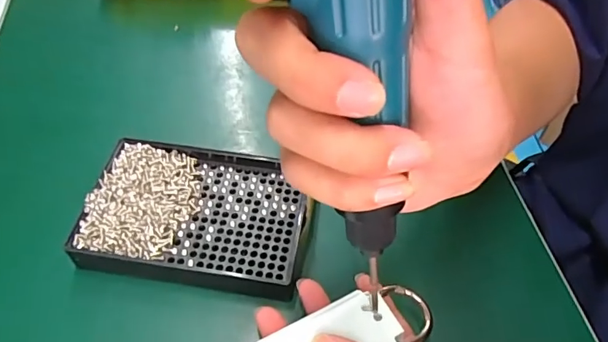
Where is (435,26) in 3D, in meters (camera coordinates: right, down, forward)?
(0.042, -0.046, 0.149)

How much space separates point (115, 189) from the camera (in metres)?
0.300

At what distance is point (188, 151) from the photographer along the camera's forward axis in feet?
1.071

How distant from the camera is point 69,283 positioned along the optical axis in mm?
292

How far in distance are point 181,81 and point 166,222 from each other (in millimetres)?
151

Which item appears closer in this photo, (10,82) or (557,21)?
(557,21)

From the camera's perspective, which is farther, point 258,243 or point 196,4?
point 196,4

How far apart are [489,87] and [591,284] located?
27.8cm

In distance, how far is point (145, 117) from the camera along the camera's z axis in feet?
1.226

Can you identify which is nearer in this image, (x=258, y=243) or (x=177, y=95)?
(x=258, y=243)

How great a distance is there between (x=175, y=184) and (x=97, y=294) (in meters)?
0.083

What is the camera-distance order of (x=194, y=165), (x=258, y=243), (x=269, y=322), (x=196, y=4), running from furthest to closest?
1. (x=196, y=4)
2. (x=194, y=165)
3. (x=258, y=243)
4. (x=269, y=322)

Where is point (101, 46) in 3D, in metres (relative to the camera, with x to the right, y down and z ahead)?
(-0.186, -0.114, 0.426)

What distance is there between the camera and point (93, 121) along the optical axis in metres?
0.372

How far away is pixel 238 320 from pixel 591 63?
280 mm

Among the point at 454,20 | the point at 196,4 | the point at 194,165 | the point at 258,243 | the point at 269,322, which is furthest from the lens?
the point at 196,4

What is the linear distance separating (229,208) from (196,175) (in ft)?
0.119

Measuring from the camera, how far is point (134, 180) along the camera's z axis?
30.6cm

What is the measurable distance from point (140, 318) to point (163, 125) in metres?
0.150

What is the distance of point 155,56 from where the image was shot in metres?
0.418

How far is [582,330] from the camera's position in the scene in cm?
27.7

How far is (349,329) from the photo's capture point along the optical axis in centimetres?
22.9

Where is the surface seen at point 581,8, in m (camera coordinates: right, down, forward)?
(0.179, -0.104, 0.300)
